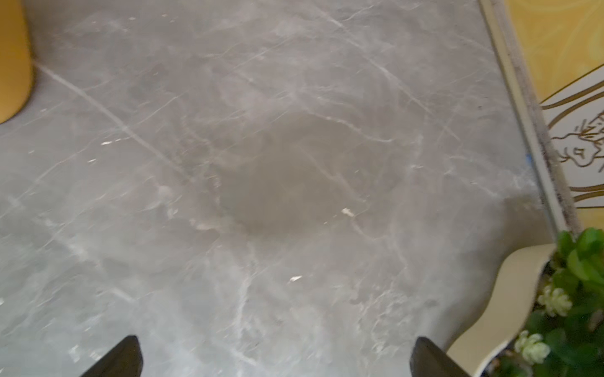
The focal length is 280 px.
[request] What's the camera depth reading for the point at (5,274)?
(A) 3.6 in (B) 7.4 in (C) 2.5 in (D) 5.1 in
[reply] (B) 7.4 in
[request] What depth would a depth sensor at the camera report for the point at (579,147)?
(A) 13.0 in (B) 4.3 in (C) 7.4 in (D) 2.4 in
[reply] (A) 13.0 in
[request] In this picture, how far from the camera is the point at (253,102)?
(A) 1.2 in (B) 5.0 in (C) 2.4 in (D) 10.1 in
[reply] (D) 10.1 in
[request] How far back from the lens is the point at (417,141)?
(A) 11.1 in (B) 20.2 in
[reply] (A) 11.1 in
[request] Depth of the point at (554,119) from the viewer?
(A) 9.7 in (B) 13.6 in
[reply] (B) 13.6 in
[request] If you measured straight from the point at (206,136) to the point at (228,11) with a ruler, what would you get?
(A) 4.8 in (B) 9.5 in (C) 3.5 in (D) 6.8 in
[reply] (A) 4.8 in
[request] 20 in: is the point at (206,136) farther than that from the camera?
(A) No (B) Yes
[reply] (A) No
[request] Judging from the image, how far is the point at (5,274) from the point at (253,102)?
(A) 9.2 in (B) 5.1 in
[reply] (A) 9.2 in
